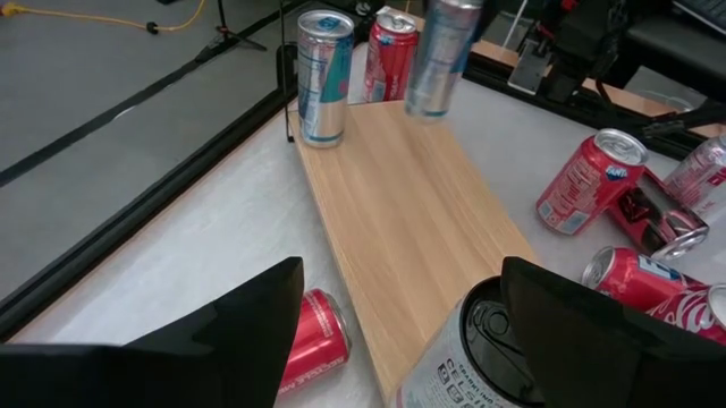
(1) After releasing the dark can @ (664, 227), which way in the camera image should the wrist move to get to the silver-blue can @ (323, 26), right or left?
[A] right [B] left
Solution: B
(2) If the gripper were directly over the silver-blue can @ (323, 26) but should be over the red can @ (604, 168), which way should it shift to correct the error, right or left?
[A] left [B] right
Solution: B
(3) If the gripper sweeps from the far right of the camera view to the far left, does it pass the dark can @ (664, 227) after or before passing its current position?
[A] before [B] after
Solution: A
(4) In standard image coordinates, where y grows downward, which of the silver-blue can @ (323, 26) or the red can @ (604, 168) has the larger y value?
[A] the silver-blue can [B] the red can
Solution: B
